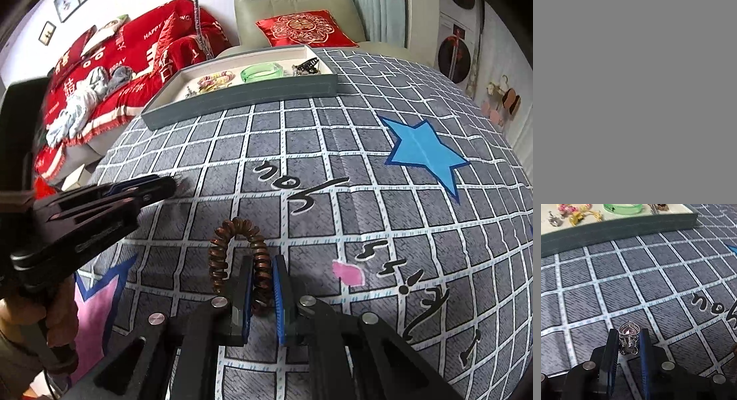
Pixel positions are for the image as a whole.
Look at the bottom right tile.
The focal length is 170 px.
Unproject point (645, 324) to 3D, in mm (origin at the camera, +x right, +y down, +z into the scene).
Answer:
(6, 21, 155)

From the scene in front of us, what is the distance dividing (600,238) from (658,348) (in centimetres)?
16.8

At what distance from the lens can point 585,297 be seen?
0.162 meters

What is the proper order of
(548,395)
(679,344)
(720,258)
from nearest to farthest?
1. (548,395)
2. (679,344)
3. (720,258)

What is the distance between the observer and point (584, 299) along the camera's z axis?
0.161 metres

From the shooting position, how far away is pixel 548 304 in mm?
149

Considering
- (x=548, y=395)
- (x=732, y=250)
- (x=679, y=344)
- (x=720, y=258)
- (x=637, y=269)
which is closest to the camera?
(x=548, y=395)

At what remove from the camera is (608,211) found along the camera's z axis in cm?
26.3

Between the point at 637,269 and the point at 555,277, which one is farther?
the point at 637,269

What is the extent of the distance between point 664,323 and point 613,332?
0.059m

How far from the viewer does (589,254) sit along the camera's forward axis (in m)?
0.198

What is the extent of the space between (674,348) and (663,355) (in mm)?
55

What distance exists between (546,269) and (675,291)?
154 mm

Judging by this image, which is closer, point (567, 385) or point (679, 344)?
point (567, 385)

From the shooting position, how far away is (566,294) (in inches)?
6.33

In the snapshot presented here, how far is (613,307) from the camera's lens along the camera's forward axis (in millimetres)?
160

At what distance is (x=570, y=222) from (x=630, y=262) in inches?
5.22

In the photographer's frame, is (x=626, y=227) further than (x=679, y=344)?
Yes

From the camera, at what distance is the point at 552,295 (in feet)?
0.513

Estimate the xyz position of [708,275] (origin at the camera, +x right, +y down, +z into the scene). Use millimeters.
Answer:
(95, -35, 209)

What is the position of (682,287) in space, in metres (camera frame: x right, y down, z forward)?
(0.050, -0.017, 0.188)

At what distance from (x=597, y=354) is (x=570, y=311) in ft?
0.239

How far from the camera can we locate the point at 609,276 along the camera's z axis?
181 millimetres
